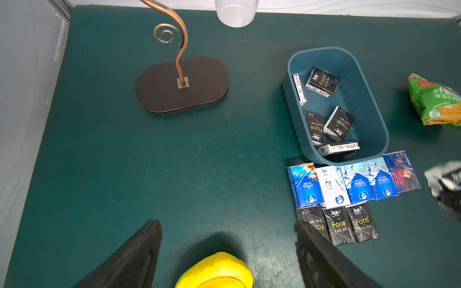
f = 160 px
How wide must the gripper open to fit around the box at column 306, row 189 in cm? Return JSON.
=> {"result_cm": 5}
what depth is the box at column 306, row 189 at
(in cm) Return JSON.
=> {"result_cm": 32}
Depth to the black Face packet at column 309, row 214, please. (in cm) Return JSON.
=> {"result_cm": 31}
